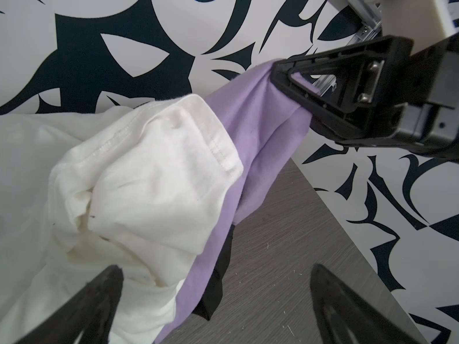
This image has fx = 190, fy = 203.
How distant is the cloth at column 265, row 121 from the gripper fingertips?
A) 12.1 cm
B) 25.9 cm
A
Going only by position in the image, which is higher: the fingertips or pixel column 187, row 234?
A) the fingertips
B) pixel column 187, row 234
B
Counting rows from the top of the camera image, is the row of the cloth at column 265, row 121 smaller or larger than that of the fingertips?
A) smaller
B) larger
A
